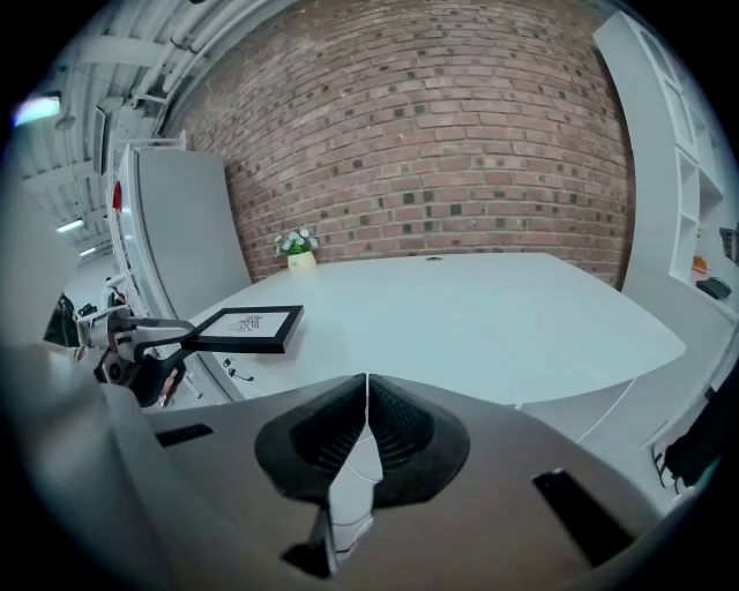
distance camera to the surface at (243,404): 61 mm
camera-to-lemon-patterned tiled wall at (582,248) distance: No lemon-patterned tiled wall in view
depth of the brick wall at (439,139): 503 mm
